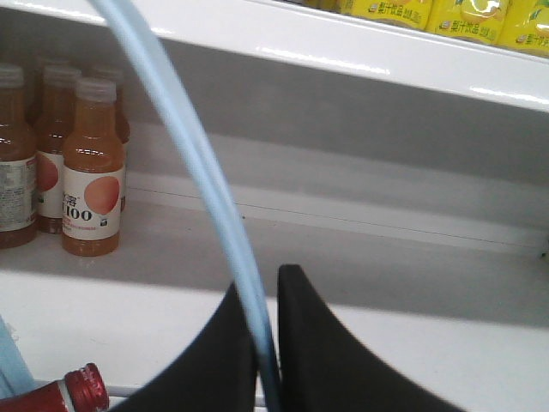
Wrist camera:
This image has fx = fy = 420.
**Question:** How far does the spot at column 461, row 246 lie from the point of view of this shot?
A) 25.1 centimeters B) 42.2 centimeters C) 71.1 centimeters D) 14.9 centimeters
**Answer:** C) 71.1 centimeters

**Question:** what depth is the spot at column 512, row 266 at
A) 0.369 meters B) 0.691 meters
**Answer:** B) 0.691 meters

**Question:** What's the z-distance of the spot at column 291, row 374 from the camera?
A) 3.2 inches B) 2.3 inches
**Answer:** A) 3.2 inches

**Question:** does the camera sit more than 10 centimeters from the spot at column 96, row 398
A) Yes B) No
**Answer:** A) Yes

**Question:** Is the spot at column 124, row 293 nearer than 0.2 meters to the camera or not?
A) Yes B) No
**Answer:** B) No

